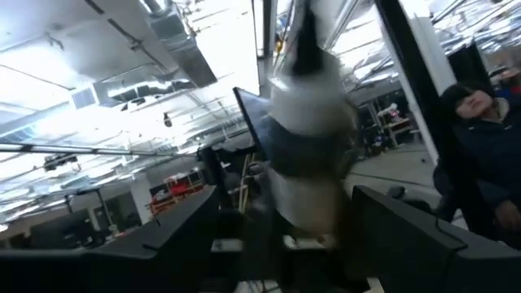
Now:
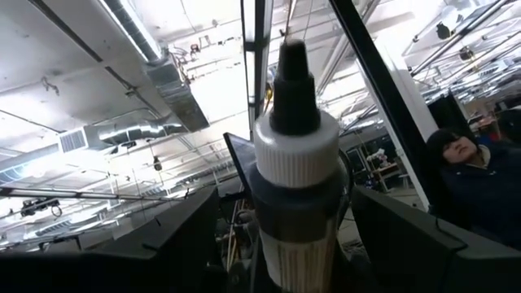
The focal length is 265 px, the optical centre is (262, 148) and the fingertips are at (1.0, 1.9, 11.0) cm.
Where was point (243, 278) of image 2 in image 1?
[257, 220]
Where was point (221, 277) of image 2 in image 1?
[236, 220]
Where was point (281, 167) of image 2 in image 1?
[296, 114]
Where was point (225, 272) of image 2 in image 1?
[239, 214]
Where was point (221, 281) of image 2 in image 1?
[236, 223]
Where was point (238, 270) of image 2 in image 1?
[251, 214]
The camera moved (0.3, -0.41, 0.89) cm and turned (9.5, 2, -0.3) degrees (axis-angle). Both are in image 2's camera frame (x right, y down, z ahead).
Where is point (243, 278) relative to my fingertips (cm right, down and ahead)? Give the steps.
Same point in image 1: (257, 220)
Lens distortion: small, but there's too little parallax to triangulate reliably
Estimated depth ≈ 17.9 cm
Right of the camera = (x - centre x) × depth / focal length = (243 - 262) × 17.9 / 265 = -1.3 cm
Down from the camera = (y - centre y) × depth / focal length = (278 - 148) × 17.9 / 265 = 8.8 cm
Offset = (right, down, depth) - fingertips = (-1.3, 8.8, 17.9) - (1.0, 1.9, 11.0) = (-2.3, 6.9, 6.9) cm
Is that point where the fingertips would close? no
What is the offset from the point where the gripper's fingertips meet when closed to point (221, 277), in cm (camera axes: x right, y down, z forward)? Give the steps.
Same point in image 1: (236, 220)
Lens distortion: small
Corrected for the turn = (236, 220) rotated by (-9.5, -2, 0.3) degrees = (224, 270)
Disparity in y = 270 - 277 = -7 px, too small to triangulate
Estimated depth ≈ 20.7 cm
Right of the camera = (x - centre x) × depth / focal length = (221 - 262) × 20.7 / 265 = -3.2 cm
Down from the camera = (y - centre y) × depth / focal length = (277 - 148) × 20.7 / 265 = 10.1 cm
Offset = (right, down, depth) - fingertips = (-3.2, 10.1, 20.7) - (1.0, 1.9, 11.0) = (-4.2, 8.2, 9.7) cm
Is that point where the fingertips would close? no
